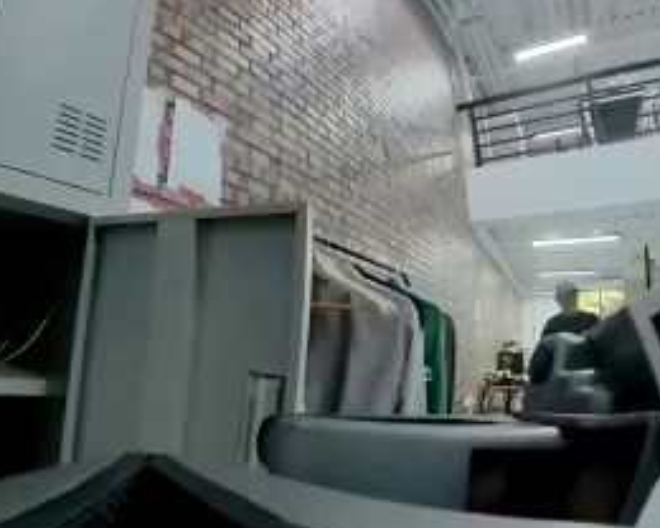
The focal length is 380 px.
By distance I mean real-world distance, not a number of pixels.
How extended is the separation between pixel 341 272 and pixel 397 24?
262.7 centimetres

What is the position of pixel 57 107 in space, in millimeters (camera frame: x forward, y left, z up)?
(338, 293, 186)

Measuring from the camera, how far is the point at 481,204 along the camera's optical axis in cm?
442.8

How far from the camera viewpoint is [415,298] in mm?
1321

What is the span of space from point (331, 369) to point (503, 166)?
398.1 centimetres

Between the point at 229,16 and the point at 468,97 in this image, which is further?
the point at 468,97

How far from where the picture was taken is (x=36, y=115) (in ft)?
1.04

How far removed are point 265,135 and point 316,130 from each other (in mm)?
376

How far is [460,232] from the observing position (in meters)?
4.00

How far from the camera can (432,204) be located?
3.17m

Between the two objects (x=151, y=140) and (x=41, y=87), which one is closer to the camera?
(x=41, y=87)

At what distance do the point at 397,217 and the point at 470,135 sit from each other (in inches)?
107.34

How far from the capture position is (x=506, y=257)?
5.34 metres

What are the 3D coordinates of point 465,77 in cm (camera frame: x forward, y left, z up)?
(465.6, -174.0, 214.5)

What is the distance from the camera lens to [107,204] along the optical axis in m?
0.40

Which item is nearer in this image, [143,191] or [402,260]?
[143,191]

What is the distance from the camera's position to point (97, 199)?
38.4 centimetres

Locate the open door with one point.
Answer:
(199,333)
